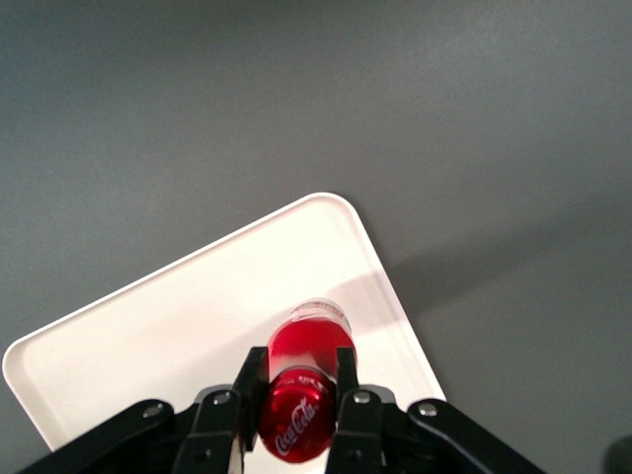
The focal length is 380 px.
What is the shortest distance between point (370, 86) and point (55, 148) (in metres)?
0.283

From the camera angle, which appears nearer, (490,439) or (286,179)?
(490,439)

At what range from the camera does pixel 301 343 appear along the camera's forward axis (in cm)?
17.0

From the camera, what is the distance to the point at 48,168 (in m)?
0.337

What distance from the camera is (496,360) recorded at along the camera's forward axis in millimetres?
363

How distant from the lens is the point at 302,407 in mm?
129

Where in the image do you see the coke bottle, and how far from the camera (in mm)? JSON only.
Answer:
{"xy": [301, 381], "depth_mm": 133}

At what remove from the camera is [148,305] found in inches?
13.88

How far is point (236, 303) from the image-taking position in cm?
35.2

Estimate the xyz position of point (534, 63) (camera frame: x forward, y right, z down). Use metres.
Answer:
(0.326, 0.185, -0.150)

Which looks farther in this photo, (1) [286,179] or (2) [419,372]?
(2) [419,372]

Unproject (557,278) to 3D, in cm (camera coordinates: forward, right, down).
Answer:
(35.2, 22.1, 3.9)

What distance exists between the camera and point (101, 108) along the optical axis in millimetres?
330

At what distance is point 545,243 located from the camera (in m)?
0.347

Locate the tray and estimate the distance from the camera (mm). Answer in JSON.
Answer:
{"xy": [178, 316], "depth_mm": 354}

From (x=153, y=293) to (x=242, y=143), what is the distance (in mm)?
161

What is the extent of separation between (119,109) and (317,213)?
7.71 inches

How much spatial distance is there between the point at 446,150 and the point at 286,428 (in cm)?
27.9

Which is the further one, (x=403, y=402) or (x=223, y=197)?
(x=403, y=402)
